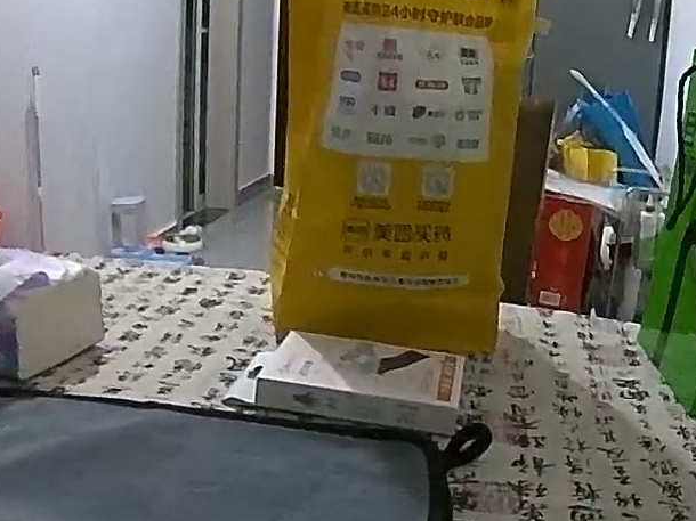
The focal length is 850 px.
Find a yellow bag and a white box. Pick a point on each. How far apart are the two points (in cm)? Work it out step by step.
Yellow bag: at (402, 47), depth ≈ 52.9 cm
White box: at (313, 375), depth ≈ 54.7 cm
Offset across the image ≈ 22.7 cm
Depth offset = 54.7 − 52.9 = 1.8 cm
Total distance = √(offset across the image² + depth offset²) = √(22.7² + 1.8²) = 22.8 cm
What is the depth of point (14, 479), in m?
0.423
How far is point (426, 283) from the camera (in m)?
0.615
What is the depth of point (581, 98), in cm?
253.4
